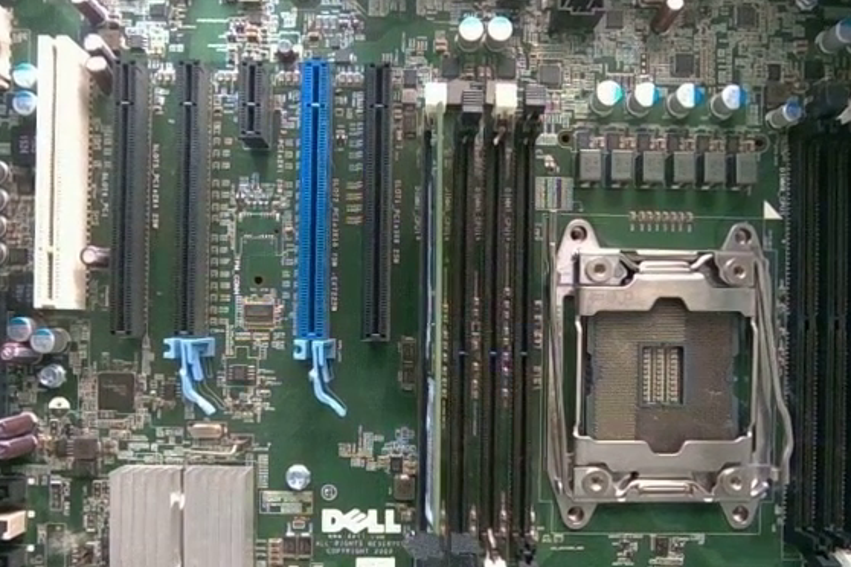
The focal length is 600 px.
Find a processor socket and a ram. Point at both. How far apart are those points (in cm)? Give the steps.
Processor socket: at (671, 360), depth: about 20.2 cm
Ram: at (433, 307), depth: about 19.3 cm
Offset in the image plane: about 8.2 cm
Depth offset = 20.2 - 19.3 = 0.9 cm
Straight-line distance = sqrt(offset in the image plane^2 + depth offset^2) = sqrt(8.2^2 + 0.9^2) = 8.2 cm
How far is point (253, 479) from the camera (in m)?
0.201
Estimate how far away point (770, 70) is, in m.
0.205
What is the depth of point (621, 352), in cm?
20.1
